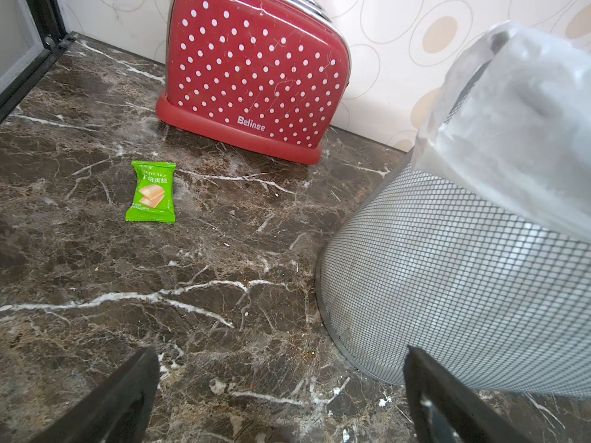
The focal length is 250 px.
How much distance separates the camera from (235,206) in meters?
0.36

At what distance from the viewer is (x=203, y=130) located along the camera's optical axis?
1.220ft

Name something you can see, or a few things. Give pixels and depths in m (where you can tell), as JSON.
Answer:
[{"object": "red dotted toaster", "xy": [255, 85], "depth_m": 0.339}, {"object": "grey mesh bin", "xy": [466, 288]}, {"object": "green snack packet", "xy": [151, 191], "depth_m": 0.302}]

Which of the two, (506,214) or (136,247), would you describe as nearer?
(506,214)

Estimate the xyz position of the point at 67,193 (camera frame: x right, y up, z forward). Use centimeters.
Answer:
(-26.9, 3.1, 27.4)

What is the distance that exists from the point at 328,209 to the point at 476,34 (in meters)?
0.42

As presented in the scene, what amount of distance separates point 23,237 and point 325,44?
40.3cm

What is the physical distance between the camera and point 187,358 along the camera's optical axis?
248mm

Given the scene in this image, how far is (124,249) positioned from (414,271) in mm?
299

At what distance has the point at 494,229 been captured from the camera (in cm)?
15.3

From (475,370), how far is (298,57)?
0.36 m

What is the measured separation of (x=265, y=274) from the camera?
32.9 centimetres

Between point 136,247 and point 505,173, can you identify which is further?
point 136,247

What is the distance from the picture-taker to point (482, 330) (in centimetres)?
17.5

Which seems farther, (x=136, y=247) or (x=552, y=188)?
(x=136, y=247)

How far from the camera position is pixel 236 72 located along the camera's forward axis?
32.6 centimetres

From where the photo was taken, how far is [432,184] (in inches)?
7.65

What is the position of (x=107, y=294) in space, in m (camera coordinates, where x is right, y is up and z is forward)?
(-0.197, -0.071, 0.245)
